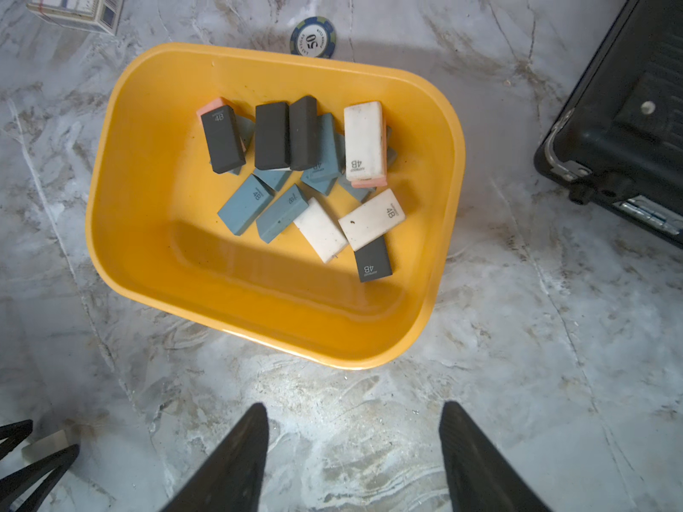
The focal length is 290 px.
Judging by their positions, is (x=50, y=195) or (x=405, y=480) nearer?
(x=405, y=480)

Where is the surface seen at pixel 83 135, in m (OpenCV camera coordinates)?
(-0.257, -0.113, 0.301)

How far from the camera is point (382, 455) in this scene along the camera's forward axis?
0.736 ft

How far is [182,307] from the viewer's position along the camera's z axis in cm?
19.2

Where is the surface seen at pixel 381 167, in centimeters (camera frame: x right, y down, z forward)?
(2.6, -5.3, 18.3)

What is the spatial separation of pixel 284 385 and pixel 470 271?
173mm

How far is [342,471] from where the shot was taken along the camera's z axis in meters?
0.232

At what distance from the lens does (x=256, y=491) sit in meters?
0.086

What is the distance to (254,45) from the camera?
0.258 m

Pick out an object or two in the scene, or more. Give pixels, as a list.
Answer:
- yellow storage box (262,319)

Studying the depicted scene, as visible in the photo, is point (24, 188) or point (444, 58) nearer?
point (444, 58)

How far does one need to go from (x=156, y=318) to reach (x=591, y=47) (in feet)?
1.330

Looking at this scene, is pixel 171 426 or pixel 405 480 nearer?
pixel 405 480

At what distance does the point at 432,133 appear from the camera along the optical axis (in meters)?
0.179

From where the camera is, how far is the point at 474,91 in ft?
0.696

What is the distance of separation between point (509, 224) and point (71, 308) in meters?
0.409

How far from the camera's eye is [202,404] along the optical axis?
0.264 metres

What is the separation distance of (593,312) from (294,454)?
24.8 cm
